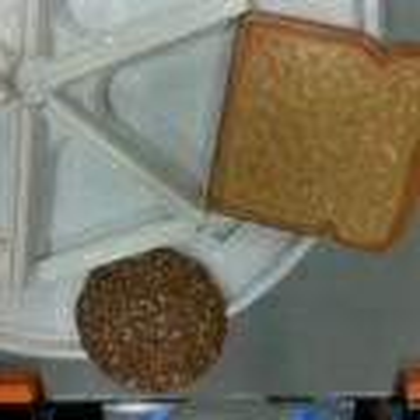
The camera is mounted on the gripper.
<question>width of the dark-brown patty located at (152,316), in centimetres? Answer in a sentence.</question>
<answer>The true width of the dark-brown patty located at (152,316) is 7.1 centimetres.</answer>
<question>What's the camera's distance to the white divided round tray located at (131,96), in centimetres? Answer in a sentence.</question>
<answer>The camera sees the white divided round tray located at (131,96) at a depth of 22.2 centimetres.</answer>
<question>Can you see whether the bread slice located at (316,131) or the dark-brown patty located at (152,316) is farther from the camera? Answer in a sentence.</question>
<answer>Comparing how far the bread slice located at (316,131) and the dark-brown patty located at (152,316) are from the camera, the farther is the dark-brown patty.</answer>
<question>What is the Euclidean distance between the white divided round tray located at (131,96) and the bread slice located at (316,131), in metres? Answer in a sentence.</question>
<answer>The real-world distance between the white divided round tray located at (131,96) and the bread slice located at (316,131) is approximately 0.078 metres.</answer>
